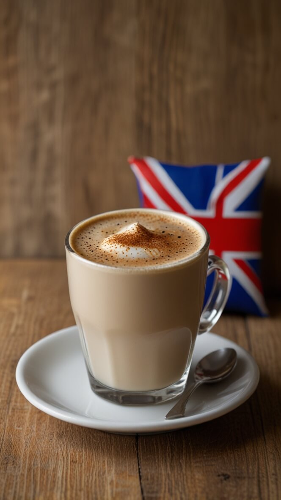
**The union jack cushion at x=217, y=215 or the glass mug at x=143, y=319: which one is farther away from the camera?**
union jack cushion

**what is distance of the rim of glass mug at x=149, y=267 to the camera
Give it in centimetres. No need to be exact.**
50

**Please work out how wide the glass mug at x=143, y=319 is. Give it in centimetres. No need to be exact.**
9

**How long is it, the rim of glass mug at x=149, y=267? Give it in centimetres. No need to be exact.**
8

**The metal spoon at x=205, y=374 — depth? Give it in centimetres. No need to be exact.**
55

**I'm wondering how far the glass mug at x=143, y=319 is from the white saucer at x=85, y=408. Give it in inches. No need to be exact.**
3

